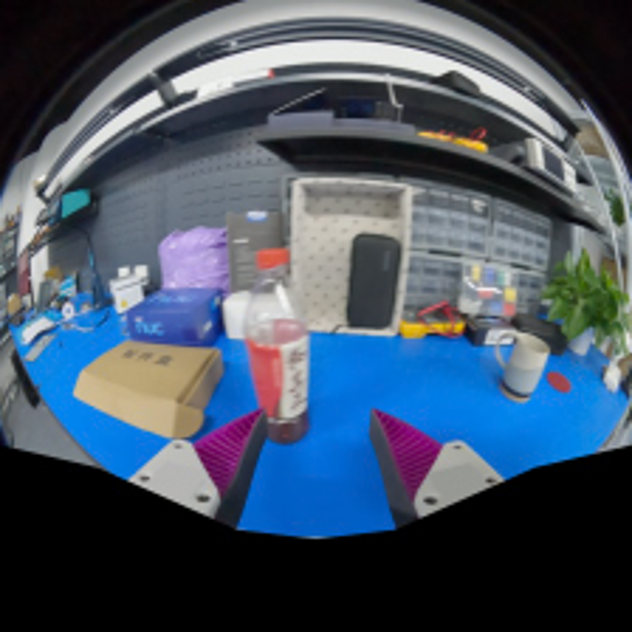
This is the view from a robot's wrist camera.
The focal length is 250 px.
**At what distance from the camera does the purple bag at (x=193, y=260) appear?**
~0.571 metres

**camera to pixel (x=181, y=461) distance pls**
~0.075 metres

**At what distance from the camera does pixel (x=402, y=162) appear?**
~0.609 metres

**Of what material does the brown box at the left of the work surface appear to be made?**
Brown cardboard

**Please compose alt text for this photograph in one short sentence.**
A gripper faces a red-capped bottle on a blue work surface, with boxes, a mug and a leafy plant nearby.

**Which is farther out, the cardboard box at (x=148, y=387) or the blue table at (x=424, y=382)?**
the blue table

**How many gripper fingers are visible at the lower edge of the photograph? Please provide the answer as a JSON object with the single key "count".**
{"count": 2}

